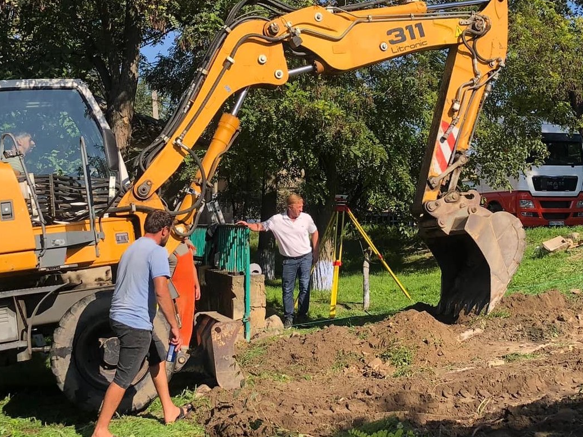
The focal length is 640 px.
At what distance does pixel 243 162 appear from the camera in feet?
37.0

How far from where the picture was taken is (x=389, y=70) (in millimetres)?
11643

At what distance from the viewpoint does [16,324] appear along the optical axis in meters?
5.55

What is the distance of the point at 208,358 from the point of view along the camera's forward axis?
6525 mm

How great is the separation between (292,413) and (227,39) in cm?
362

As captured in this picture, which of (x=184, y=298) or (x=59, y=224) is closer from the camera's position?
(x=59, y=224)

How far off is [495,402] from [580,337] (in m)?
2.26

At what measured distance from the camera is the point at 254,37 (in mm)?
6464

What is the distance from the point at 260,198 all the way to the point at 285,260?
6274mm

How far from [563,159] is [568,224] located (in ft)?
6.45

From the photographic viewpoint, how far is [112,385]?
5.05m

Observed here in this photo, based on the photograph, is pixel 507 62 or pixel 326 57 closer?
pixel 326 57

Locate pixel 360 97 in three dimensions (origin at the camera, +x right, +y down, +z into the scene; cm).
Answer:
(117, -208, 1106)

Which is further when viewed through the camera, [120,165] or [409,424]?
[120,165]

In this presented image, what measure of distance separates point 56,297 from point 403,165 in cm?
747

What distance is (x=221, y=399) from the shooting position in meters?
5.82

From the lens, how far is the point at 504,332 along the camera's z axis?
7.25 meters

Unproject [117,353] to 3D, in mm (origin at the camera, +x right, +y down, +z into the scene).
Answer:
(-1566, 1213, 5782)

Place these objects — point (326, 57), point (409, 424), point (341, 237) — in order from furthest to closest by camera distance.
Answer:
point (341, 237) > point (326, 57) > point (409, 424)

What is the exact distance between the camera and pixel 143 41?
12.9 m

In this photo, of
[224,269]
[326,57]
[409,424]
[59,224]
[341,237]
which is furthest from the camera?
[341,237]

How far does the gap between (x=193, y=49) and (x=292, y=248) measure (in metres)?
3.90

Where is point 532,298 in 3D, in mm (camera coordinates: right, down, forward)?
(2899, 963, 7796)
